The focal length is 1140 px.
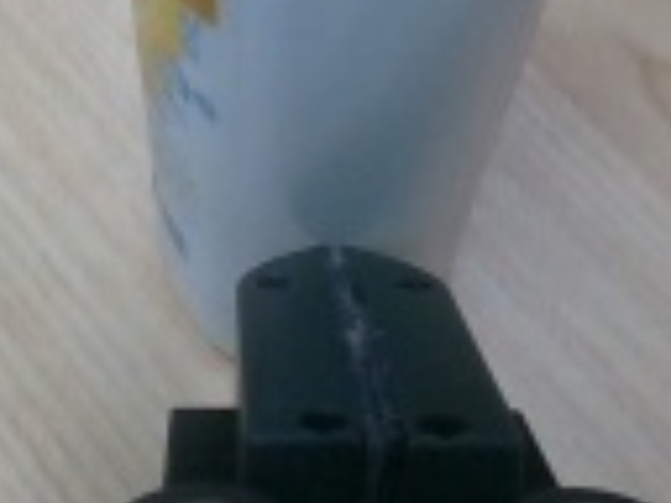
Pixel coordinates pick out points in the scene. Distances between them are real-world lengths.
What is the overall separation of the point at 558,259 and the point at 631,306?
1.0 centimetres

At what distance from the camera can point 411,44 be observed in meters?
0.079

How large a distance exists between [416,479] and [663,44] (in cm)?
10.0

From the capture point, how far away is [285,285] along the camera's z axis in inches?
3.73

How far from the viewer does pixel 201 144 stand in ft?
0.296

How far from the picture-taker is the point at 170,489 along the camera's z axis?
7.5 cm

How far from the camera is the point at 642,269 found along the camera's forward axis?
0.140m

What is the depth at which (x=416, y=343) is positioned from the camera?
88mm

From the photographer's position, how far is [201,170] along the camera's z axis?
0.093 metres

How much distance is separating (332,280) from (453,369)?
0.61 inches

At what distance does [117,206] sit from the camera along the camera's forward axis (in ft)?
0.453

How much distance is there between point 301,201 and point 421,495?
2.7 cm

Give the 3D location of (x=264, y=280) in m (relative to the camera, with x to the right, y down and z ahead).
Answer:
(-0.006, 0.002, 0.096)

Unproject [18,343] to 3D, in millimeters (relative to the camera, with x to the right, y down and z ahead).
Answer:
(-36, 11, 128)

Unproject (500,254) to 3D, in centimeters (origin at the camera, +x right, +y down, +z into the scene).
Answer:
(1.9, 0.0, 13.9)

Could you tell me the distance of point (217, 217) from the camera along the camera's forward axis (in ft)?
0.315
